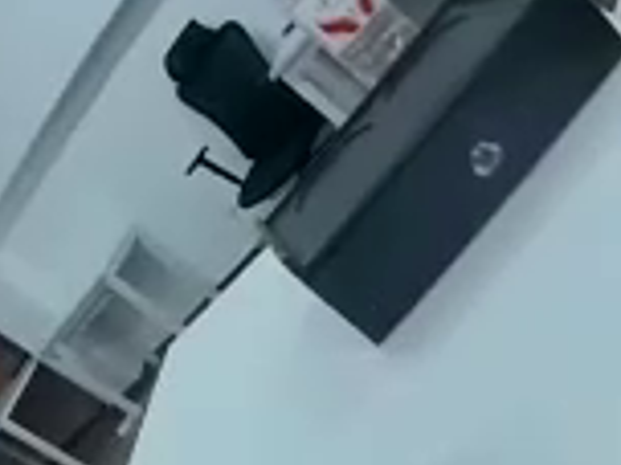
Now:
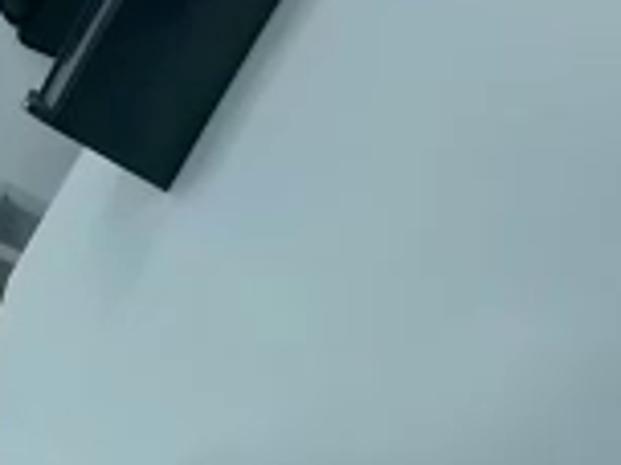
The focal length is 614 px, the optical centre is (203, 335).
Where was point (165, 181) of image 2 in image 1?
[378, 337]
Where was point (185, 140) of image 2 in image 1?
[403, 307]
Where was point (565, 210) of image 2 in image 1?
out of view
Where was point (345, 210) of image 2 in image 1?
[553, 436]
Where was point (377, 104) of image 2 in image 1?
[586, 357]
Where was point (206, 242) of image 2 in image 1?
[422, 411]
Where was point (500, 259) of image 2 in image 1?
out of view
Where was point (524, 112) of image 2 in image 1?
out of view
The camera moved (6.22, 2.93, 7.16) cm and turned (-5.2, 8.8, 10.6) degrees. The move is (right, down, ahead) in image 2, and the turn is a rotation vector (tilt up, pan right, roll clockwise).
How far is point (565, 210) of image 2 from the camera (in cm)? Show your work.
Same point in image 1: out of view, so can't triangulate
Depth ≈ 9.8 cm
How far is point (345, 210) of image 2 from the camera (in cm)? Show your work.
Same point in image 1: (553, 436)
Lens distortion: too large to triangulate
Depth ≈ 15.8 cm
